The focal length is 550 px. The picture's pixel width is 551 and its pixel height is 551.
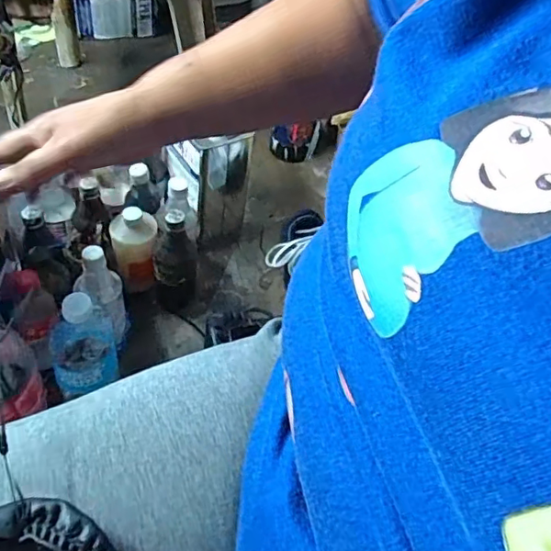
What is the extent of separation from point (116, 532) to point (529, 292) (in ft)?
0.734

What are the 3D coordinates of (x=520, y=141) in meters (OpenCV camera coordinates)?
(0.063, -0.036, 0.149)

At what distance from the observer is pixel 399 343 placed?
0.160 metres

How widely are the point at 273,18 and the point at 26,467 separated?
309mm

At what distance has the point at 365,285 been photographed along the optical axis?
17.4 cm

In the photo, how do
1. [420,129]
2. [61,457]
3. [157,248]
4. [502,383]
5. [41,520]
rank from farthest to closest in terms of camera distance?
[157,248] > [61,457] > [41,520] > [420,129] > [502,383]

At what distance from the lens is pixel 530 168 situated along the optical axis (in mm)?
145

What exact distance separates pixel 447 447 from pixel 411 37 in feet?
0.413

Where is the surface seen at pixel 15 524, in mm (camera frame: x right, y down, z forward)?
(-118, 110, 248)

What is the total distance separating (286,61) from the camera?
0.355 meters

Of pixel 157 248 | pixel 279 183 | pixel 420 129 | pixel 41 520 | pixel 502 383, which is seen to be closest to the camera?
pixel 502 383

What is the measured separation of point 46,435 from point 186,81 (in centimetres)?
23.7

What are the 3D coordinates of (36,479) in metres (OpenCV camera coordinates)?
(-0.122, 0.101, 0.275)

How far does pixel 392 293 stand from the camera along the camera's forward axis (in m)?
0.161

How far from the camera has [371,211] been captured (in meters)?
0.171

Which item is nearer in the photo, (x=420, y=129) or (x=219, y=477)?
(x=420, y=129)

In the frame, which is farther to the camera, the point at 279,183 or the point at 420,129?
the point at 279,183

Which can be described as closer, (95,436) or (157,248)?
(95,436)

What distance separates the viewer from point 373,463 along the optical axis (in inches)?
7.12

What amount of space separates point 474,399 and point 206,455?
186mm

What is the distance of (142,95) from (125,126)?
25 mm

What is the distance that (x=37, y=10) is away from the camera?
784 mm

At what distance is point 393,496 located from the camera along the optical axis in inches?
6.86
